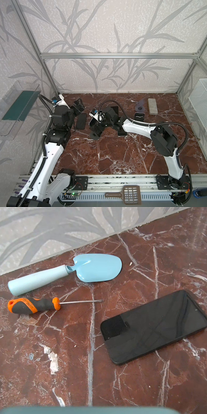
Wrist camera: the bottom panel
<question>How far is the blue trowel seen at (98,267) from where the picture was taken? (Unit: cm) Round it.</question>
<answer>32 cm</answer>
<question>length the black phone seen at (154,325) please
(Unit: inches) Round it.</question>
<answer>6 in</answer>
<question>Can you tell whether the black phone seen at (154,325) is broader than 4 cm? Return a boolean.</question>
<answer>true</answer>
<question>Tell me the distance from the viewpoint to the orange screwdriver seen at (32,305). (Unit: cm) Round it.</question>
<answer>28 cm</answer>
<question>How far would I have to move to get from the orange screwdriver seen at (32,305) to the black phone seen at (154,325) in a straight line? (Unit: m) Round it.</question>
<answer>0.19 m</answer>
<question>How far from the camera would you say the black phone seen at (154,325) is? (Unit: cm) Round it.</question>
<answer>25 cm</answer>
